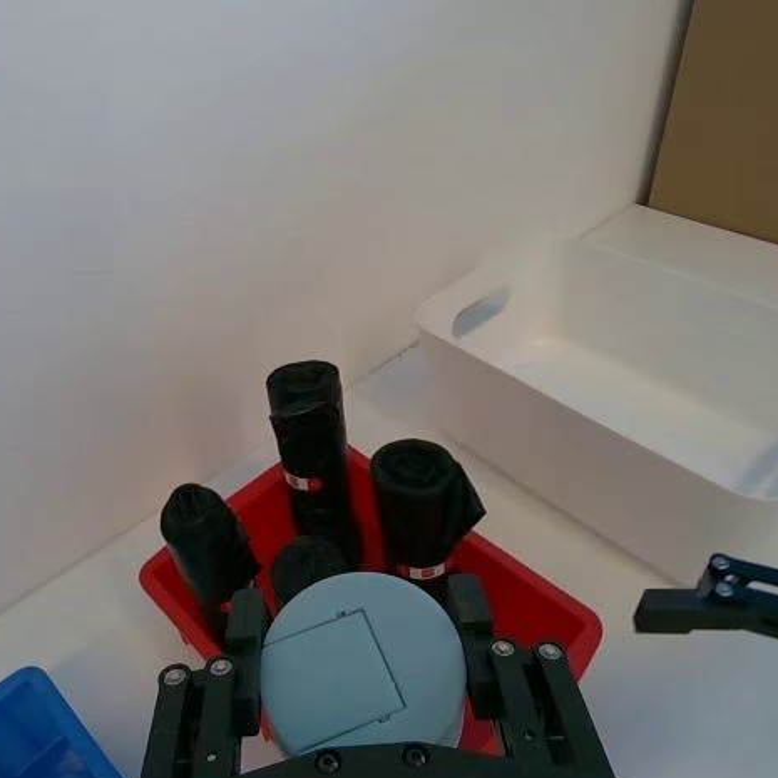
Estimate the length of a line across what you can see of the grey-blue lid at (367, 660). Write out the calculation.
True size ≈ 4.9 cm
Edge pixels: (262, 666), (462, 656)
Size in pixels = √((462 − 262)² + (666 − 656)²) = 200 px
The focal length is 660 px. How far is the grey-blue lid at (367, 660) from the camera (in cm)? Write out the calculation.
Distance = focal length × true size / size in pixels = 660 × 4.9 / 200 = 16.2 cm
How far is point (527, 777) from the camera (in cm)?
12.3
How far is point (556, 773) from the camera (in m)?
0.12
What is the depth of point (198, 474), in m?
0.57
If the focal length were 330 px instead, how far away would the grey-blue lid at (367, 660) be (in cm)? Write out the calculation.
Distance = focal length × true size / size in pixels = 330 × 4.9 / 200 = 8.1 cm
